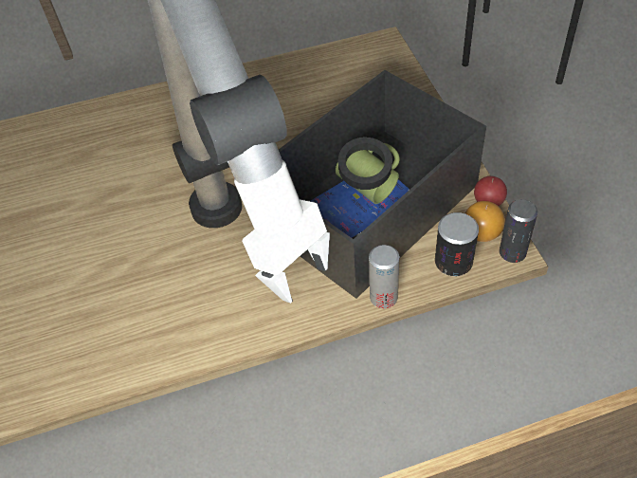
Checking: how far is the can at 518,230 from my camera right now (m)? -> 1.29 m
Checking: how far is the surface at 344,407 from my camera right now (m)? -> 2.02 m
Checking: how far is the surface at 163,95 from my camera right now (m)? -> 1.74 m
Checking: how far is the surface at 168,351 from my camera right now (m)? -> 1.31 m
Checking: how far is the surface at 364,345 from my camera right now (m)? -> 2.14 m
